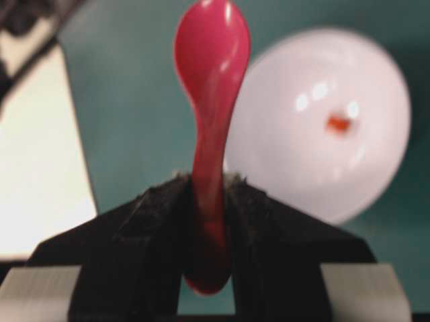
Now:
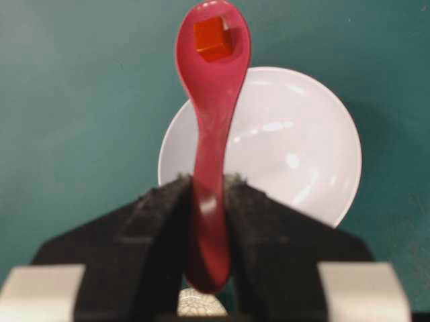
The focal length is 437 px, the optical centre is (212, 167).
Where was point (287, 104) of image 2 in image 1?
[341, 66]
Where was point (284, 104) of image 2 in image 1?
[339, 67]
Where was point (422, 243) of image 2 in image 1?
out of view
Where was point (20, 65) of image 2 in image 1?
[124, 85]
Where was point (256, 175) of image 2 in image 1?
[327, 142]
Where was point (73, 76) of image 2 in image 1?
[164, 84]
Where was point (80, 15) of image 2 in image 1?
[162, 28]
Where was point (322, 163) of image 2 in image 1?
[385, 118]
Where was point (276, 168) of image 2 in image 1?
[345, 132]
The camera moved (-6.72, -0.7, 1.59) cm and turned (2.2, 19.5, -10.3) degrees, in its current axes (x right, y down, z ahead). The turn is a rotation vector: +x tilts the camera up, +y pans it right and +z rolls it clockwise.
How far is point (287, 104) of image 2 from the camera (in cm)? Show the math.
Match in image 1: (341, 66)
Lens distortion: small
Corrected for the turn = (341, 66) rotated by (-2.2, -19.5, 10.3) degrees = (203, 98)
Disparity in x = 203 - 287 = -84 px
Pixels from centre = 203 - 212 = -9 px
Depth = (focal length * move right - pixels from centre * move ahead) / disparity = (437 * (-6.72) - (-9) * 1.59) / (-84) = (-2936.64 - (-14.31)) / (-84) = -2922.33 / (-84) = 34.8 cm
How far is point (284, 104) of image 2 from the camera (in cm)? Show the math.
Match in image 1: (339, 67)
Lens distortion: small
Corrected for the turn = (339, 67) rotated by (-2.2, -19.5, 10.3) degrees = (201, 99)
Disparity in x = 201 - 284 = -83 px
Pixels from centre = 201 - 212 = -11 px
Depth = (focal length * move right - pixels from centre * move ahead) / disparity = (437 * (-6.72) - (-11) * 1.59) / (-83) = (-2936.64 - (-17.49)) / (-83) = -2919.15 / (-83) = 35.2 cm
